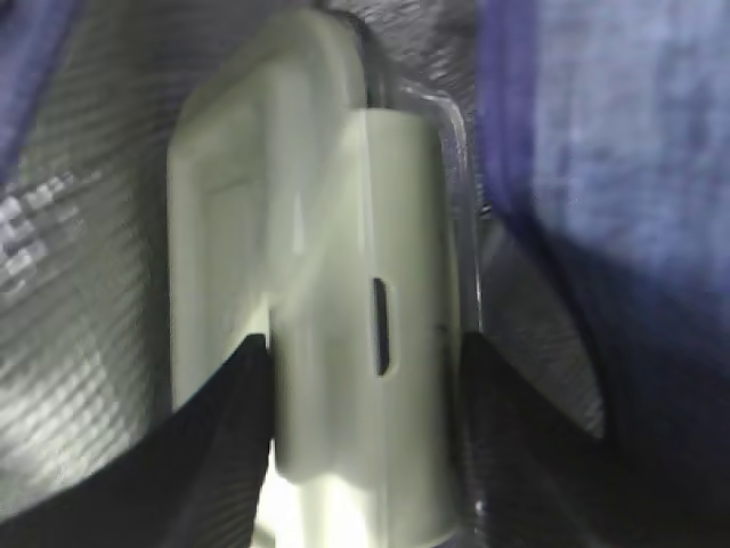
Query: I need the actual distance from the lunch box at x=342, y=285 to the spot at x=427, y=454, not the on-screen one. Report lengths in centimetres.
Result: 3.3
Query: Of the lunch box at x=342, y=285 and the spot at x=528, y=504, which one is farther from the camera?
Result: lunch box at x=342, y=285
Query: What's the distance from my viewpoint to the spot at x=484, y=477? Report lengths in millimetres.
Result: 95
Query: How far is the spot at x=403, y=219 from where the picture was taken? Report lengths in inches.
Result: 3.9
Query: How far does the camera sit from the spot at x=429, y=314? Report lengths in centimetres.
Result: 10.1
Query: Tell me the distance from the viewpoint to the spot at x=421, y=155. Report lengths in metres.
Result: 0.102
